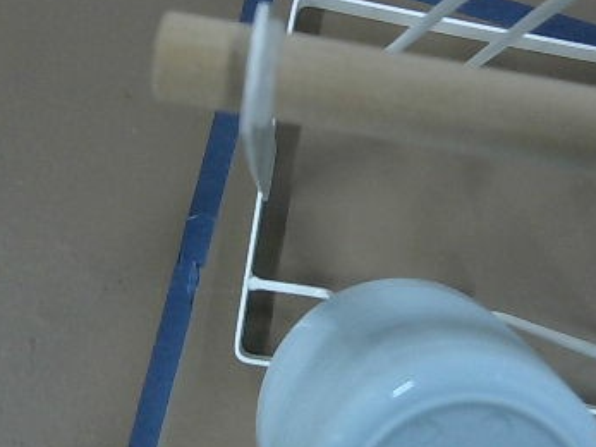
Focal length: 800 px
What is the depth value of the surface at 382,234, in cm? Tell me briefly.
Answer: The depth is 28.8 centimetres.
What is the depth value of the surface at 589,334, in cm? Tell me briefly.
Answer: The depth is 28.7 centimetres.
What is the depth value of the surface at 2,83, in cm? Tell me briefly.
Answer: The depth is 29.0 centimetres.
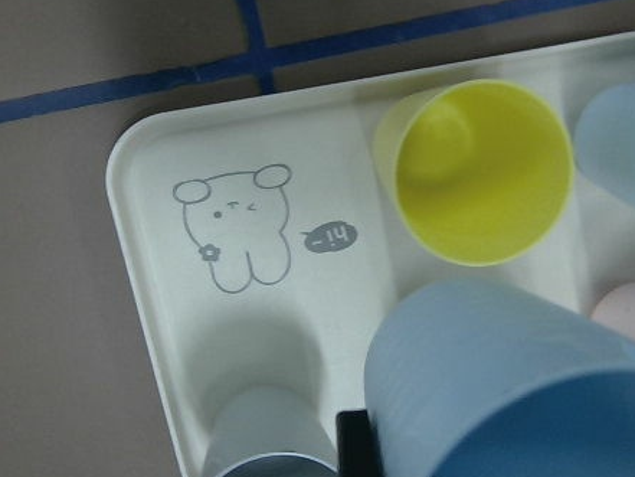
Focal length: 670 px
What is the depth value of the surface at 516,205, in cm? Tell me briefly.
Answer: The depth is 28.9 centimetres.
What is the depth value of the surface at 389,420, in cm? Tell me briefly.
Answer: The depth is 14.5 centimetres.
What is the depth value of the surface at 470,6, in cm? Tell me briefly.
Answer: The depth is 33.1 centimetres.
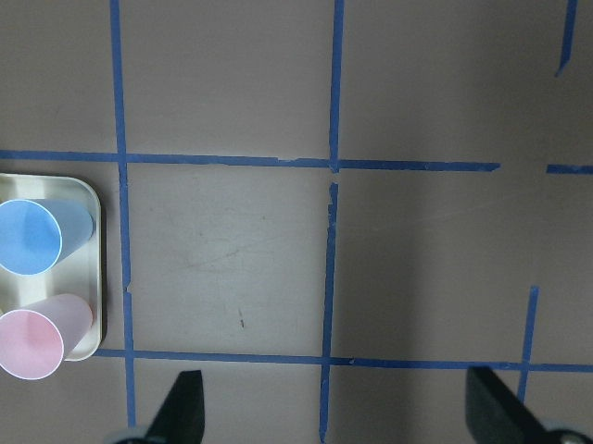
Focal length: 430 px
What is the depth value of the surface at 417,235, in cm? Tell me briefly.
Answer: The depth is 49.5 centimetres.
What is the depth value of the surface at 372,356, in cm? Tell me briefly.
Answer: The depth is 52.1 centimetres.
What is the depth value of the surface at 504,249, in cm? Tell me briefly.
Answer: The depth is 49.5 centimetres.
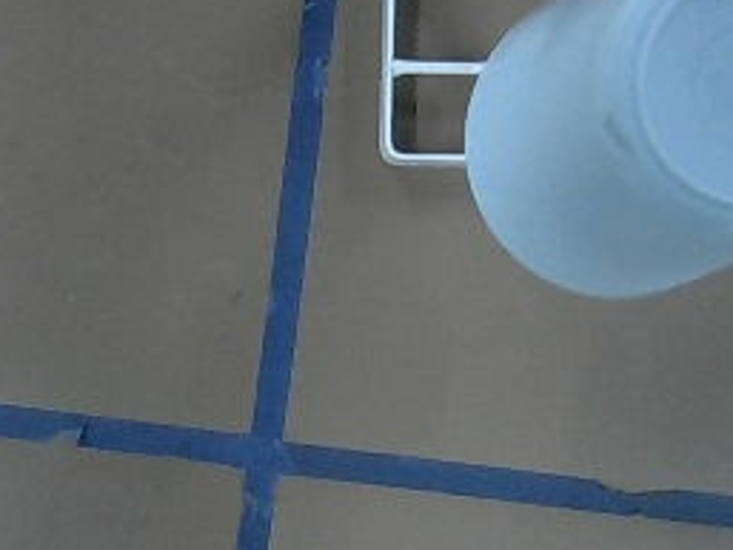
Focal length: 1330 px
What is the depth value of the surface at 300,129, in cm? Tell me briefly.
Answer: The depth is 40.3 centimetres.
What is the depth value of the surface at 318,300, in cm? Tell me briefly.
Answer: The depth is 40.3 centimetres.
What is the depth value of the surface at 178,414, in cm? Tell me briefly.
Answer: The depth is 39.7 centimetres.
